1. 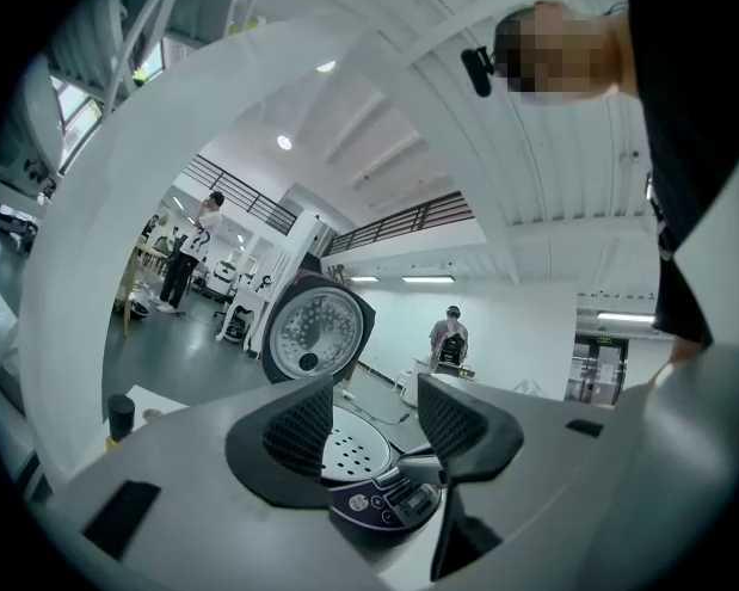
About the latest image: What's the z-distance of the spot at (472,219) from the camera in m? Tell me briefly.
2.25 metres or so.

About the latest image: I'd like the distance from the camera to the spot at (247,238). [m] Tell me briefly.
5.42 metres, roughly.

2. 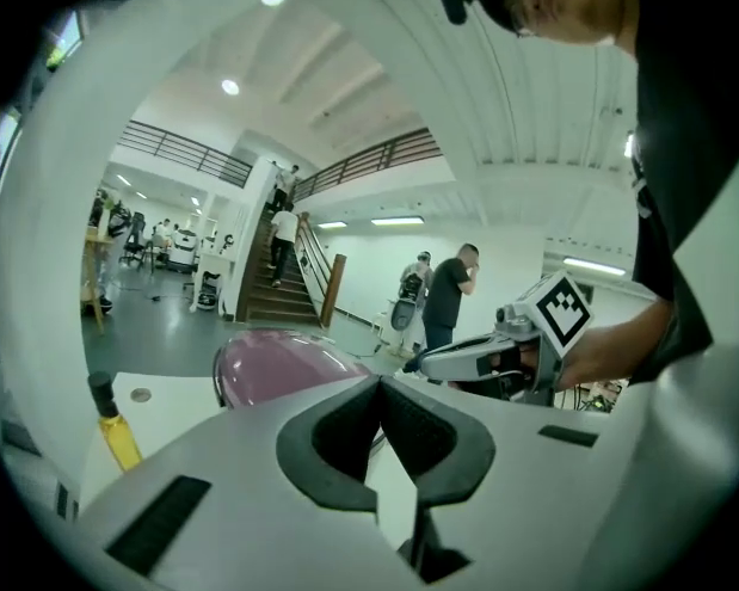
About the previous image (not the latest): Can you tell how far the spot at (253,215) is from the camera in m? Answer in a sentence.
That's 4.97 metres.

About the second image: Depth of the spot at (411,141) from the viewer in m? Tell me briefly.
Close to 2.44 metres.

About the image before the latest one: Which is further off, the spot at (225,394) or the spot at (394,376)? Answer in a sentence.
My answer is the spot at (394,376).

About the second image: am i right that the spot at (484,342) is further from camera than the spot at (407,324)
No.

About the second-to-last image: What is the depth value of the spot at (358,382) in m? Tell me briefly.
2.96 metres from the camera.

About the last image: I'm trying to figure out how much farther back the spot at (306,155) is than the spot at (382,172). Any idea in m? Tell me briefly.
Approximately 2.91 metres.

